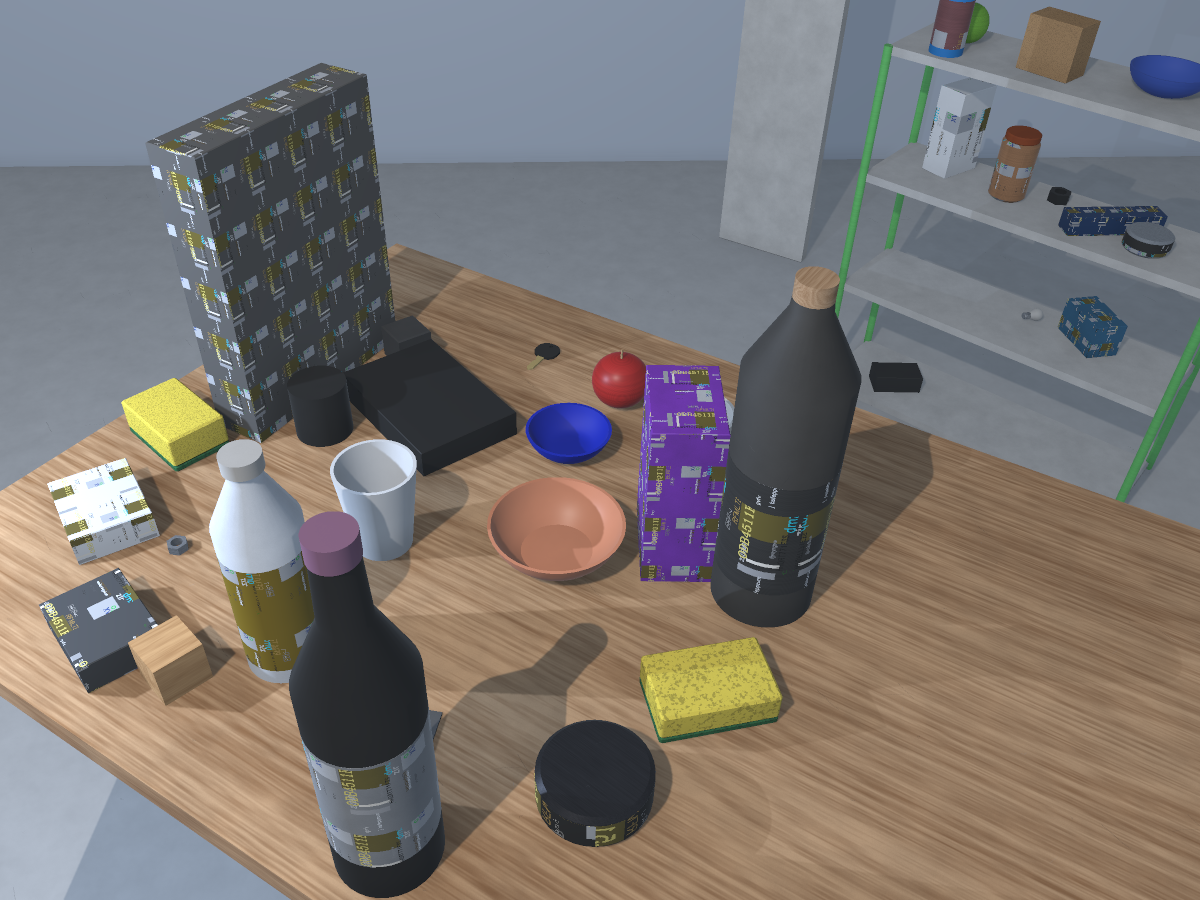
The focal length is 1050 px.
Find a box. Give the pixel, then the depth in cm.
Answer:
(681, 472), 83.9 cm

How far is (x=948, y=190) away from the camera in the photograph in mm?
2142

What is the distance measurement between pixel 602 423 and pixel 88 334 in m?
2.032

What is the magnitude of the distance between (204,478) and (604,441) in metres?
0.385

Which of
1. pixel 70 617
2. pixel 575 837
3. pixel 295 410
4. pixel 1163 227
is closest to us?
pixel 575 837

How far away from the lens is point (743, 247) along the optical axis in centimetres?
304.2

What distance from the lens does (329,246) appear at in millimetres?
1041

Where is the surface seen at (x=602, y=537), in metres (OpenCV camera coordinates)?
(0.002, 0.078, 0.944)

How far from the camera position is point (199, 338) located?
999mm

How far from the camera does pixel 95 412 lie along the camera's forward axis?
238.1cm

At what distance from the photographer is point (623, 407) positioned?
109.3 centimetres

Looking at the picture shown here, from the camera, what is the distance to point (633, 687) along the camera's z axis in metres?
0.833

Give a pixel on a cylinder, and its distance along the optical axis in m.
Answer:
(320,405), 1.016 m

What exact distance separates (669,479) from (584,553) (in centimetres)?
13.7

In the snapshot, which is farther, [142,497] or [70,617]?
[142,497]

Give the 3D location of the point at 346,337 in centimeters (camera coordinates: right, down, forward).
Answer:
(-26.8, -11.9, 111.4)

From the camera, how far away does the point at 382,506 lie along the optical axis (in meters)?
0.879

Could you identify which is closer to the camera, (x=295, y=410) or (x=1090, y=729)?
(x=1090, y=729)

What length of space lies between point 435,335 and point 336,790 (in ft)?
2.210
